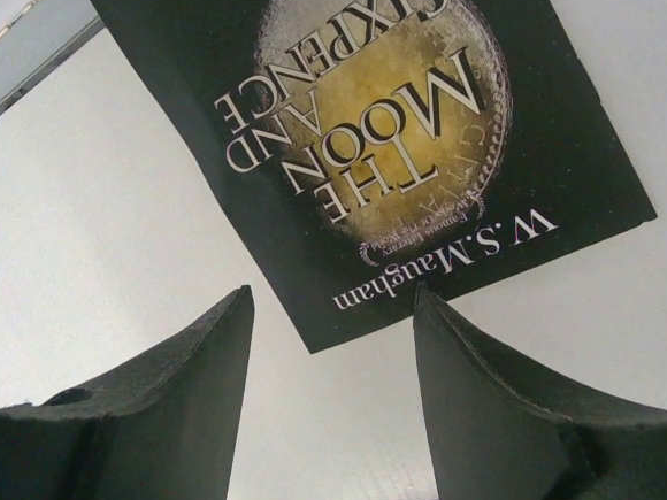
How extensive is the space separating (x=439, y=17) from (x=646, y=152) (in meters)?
0.060

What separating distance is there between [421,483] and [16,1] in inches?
8.65

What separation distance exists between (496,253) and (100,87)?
140 mm

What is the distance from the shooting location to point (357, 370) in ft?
0.545

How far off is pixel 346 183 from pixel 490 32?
0.178 ft

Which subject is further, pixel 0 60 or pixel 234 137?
pixel 0 60

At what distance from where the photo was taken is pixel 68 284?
0.203m

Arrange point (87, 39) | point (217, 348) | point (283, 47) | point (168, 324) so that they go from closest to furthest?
point (217, 348)
point (283, 47)
point (87, 39)
point (168, 324)

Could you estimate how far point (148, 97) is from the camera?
0.533 ft

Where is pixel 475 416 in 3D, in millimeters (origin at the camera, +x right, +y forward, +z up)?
(25, 86, -29)

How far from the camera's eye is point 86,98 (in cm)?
17.1

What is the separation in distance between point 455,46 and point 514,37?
0.014 meters

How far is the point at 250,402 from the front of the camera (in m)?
0.188

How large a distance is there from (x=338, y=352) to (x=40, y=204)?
13.2 cm

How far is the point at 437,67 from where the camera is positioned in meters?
0.126

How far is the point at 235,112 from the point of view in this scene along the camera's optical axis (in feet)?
0.488

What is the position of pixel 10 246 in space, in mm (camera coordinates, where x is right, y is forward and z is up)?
(-136, 209, 1)

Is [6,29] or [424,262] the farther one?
[6,29]

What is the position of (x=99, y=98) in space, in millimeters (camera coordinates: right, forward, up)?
(-81, 169, 52)

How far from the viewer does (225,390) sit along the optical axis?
0.369 feet

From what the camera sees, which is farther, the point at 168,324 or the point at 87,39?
the point at 168,324

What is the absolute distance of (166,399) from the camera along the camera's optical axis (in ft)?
0.243

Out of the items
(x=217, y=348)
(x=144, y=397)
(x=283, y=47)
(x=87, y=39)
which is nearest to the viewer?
(x=144, y=397)
